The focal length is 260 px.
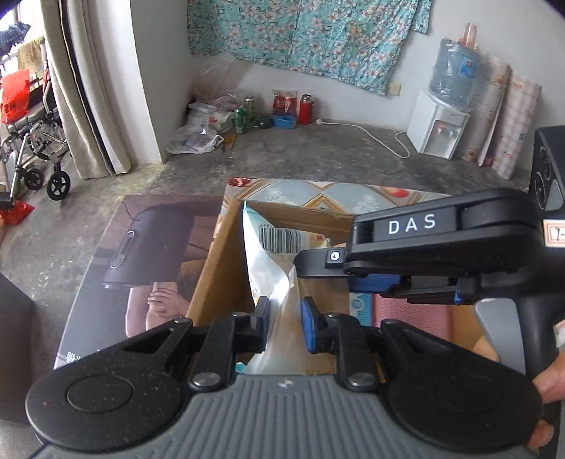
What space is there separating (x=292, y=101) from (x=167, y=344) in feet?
5.670

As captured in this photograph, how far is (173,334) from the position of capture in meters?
0.083

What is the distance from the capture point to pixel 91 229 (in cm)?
99.9

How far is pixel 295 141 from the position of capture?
1.443 metres

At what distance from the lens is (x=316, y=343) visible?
0.098 metres

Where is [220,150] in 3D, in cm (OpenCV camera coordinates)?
(-35.8, -50.4, 136.4)

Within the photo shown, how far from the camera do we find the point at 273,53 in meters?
1.278

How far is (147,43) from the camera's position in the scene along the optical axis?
83.9 cm

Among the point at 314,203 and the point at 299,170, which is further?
the point at 299,170

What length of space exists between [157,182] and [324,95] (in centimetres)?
114.5

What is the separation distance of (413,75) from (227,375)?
6.054 ft

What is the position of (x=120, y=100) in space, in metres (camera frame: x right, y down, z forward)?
(-0.809, -0.697, 0.972)

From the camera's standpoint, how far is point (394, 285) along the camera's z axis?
0.544 ft

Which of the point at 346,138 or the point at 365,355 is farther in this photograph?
the point at 346,138

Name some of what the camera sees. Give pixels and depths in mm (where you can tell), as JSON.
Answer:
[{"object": "dark glossy box", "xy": [141, 254], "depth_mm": 414}, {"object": "open cardboard box", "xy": [212, 268], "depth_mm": 215}, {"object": "wheelchair", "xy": [31, 141]}, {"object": "water dispenser", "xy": [441, 124]}]

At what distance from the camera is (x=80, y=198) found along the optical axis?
1.123 metres

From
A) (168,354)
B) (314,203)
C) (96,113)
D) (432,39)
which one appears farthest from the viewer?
(432,39)

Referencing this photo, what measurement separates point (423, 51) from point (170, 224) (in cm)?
170.2
